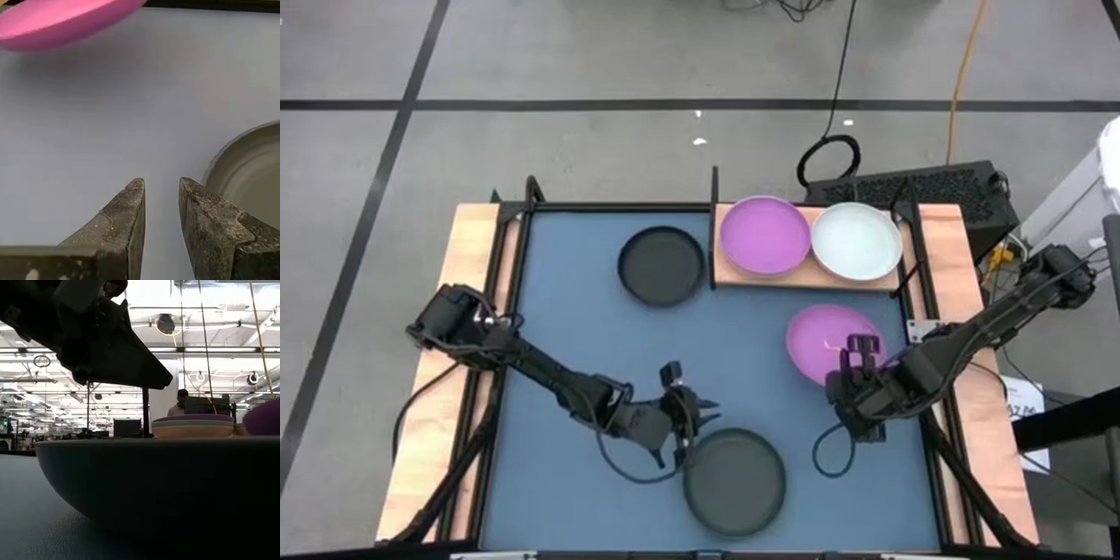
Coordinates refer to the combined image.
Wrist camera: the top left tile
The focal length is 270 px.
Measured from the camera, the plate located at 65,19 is 0.236 m away.
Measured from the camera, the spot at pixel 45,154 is 0.245 m away.
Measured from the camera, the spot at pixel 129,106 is 0.287 m away.
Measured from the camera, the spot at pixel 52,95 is 0.302 m away.
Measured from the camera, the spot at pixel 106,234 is 0.062 m away.
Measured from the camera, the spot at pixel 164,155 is 0.240 m away.
